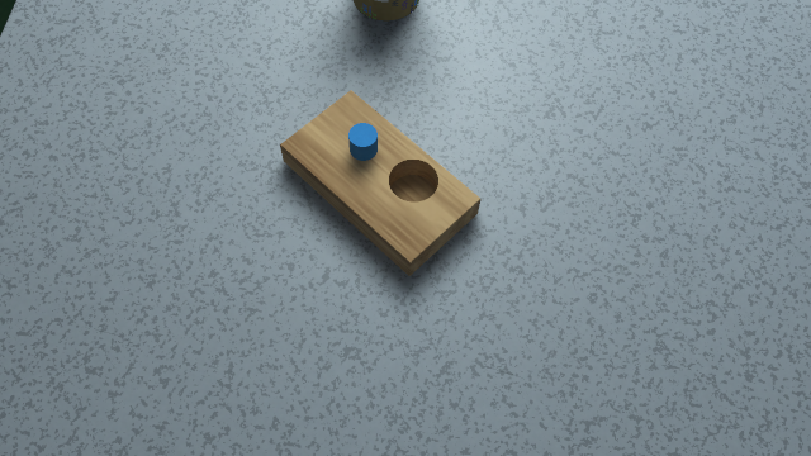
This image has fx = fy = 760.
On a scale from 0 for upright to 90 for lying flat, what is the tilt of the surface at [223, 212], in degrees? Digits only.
90
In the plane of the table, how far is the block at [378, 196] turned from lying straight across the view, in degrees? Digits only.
45
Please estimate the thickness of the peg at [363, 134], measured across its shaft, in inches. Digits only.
0.9
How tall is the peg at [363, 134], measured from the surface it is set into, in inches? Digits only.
0.8
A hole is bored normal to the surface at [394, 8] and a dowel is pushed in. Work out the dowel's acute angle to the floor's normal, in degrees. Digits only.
90
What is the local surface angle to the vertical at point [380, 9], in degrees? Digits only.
0
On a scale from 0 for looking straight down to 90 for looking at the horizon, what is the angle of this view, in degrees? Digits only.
28
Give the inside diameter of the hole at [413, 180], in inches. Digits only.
1.6
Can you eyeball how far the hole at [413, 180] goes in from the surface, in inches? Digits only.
1.0
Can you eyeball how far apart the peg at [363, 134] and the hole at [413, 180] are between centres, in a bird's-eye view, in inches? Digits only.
2.0
